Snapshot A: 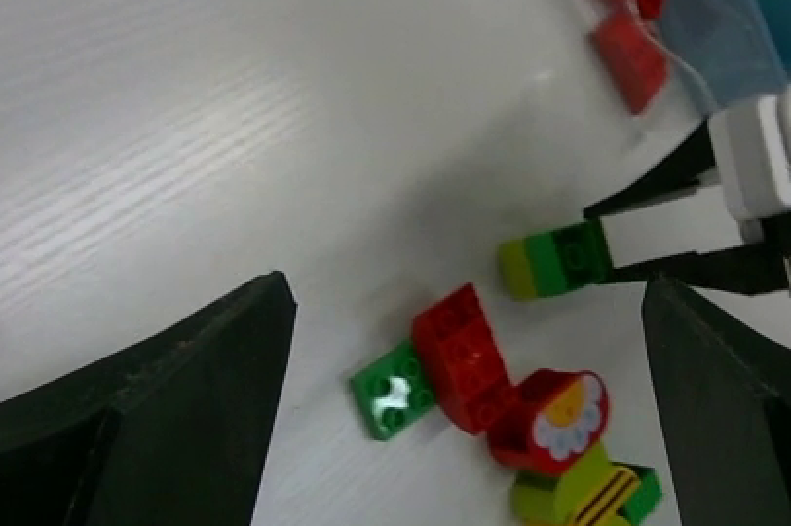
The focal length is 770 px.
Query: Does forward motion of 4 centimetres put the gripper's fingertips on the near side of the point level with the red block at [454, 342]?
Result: yes
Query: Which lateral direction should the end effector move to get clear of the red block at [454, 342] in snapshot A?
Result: right
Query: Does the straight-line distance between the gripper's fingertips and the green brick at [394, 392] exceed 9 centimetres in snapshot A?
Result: yes
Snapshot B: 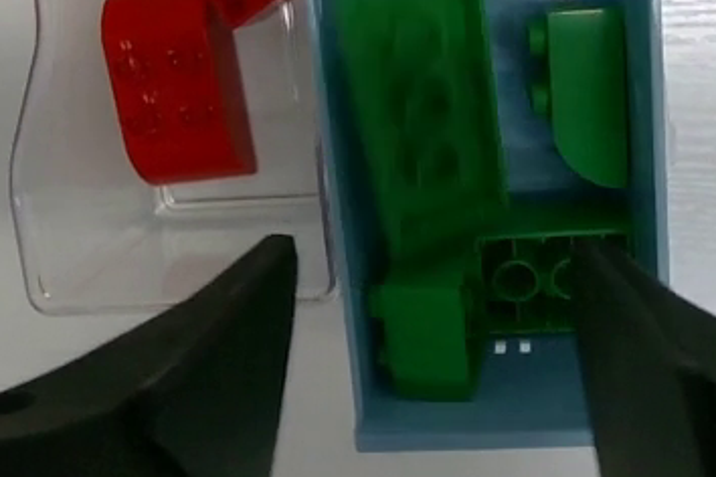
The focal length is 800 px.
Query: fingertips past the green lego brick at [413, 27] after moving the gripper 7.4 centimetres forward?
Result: yes
